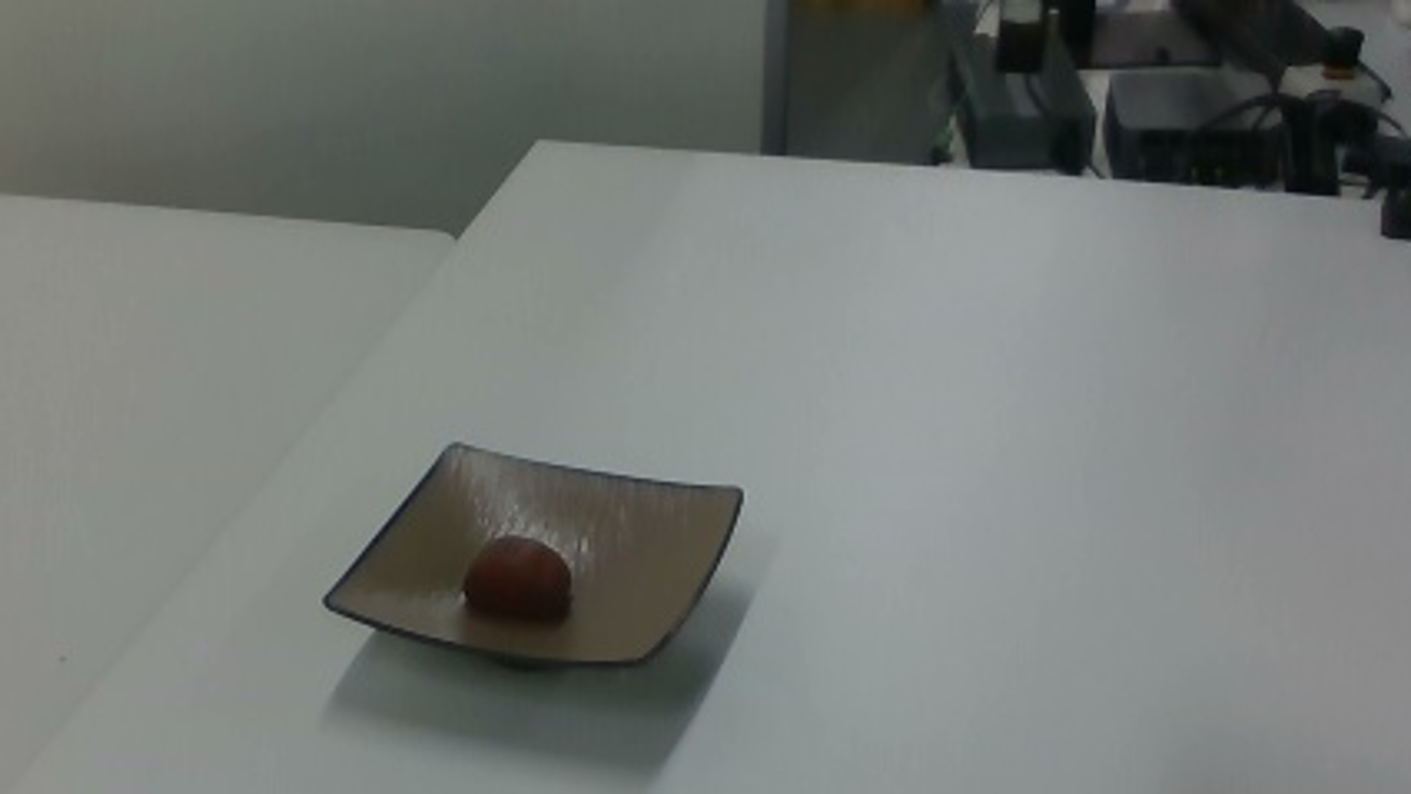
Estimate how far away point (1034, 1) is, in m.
0.91
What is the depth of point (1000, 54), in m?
0.93
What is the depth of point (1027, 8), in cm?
91.7
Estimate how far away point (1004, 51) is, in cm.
93.2
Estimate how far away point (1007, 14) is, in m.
0.92
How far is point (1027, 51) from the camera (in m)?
0.93
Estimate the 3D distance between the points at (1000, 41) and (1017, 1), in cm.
2.0
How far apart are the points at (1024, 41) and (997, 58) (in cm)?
1.4
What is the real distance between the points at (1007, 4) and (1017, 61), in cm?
2.7
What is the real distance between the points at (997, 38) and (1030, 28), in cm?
1.8
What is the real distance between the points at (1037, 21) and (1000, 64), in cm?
2.5
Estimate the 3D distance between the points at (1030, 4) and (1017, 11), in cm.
0.9
